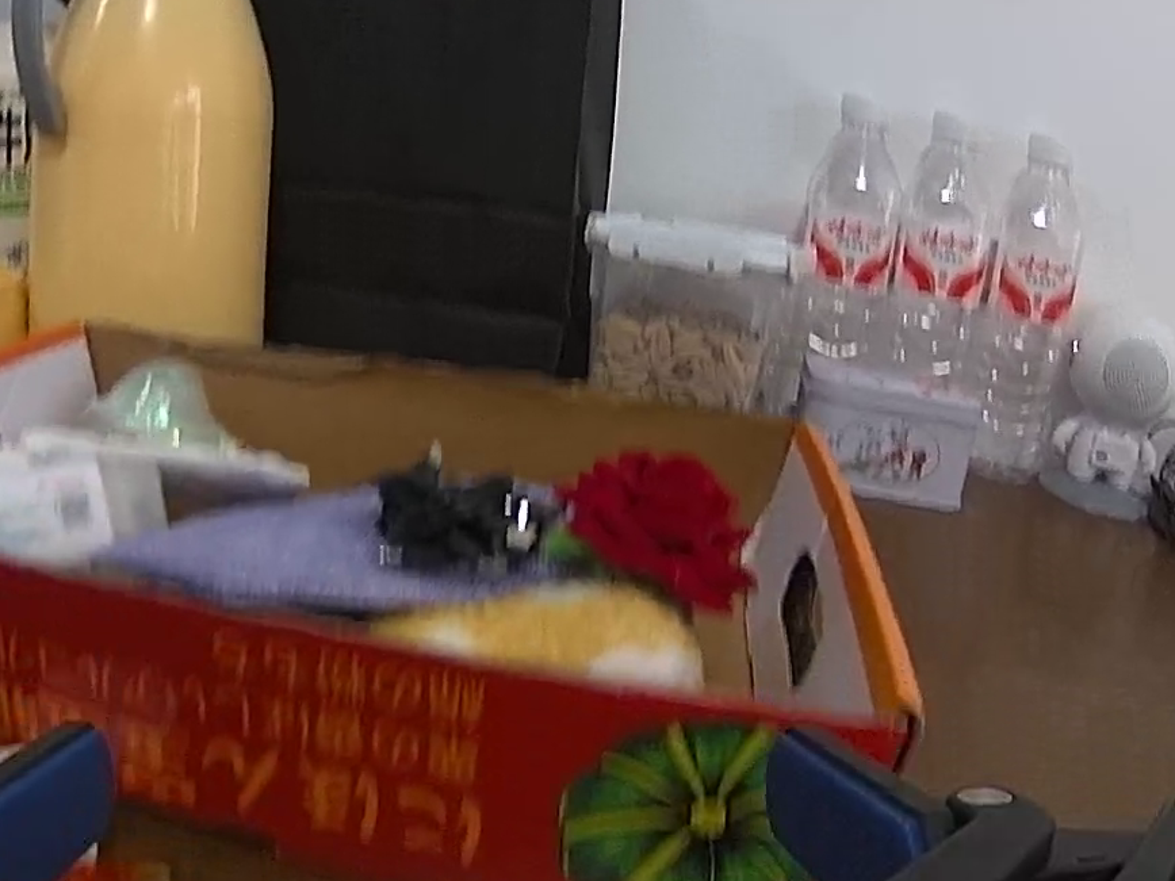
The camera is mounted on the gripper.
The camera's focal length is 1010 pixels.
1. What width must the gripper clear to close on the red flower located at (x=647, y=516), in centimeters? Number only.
5.0
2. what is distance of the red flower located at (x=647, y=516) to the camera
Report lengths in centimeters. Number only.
25.7
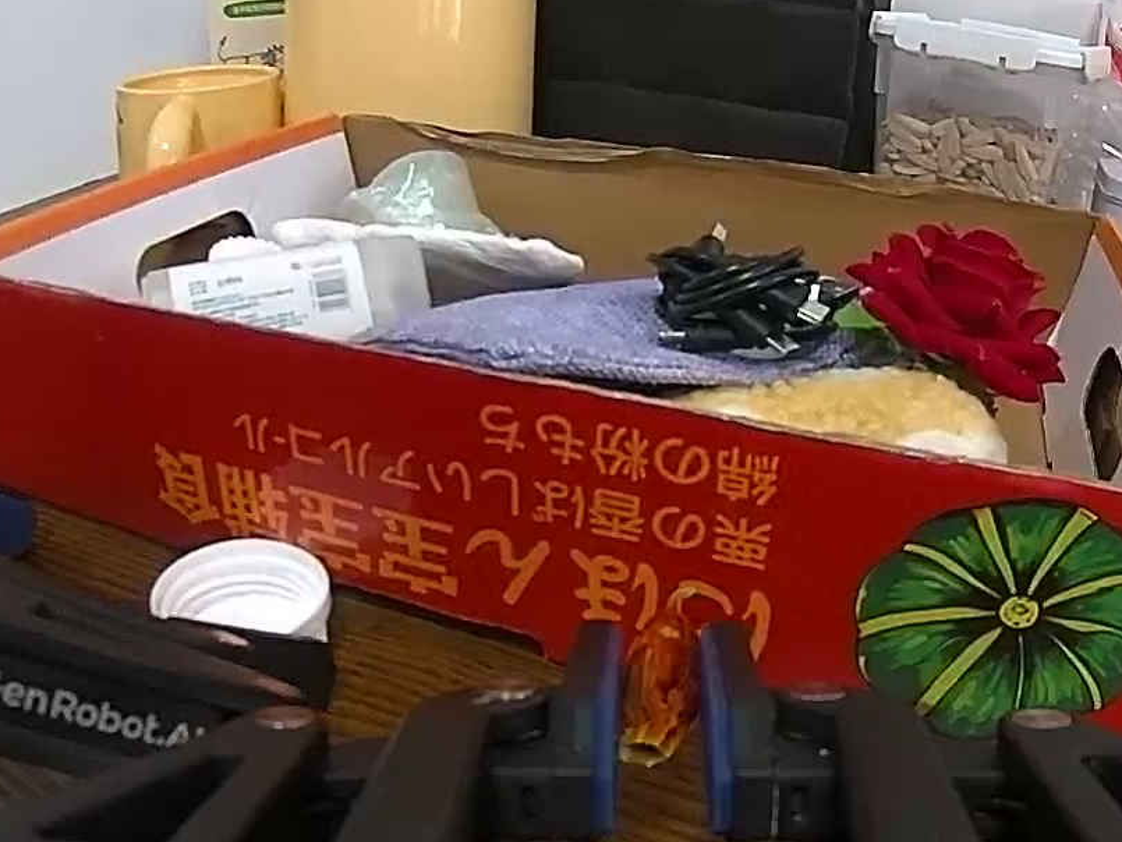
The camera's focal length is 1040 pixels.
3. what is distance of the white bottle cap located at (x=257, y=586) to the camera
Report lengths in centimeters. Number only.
21.7
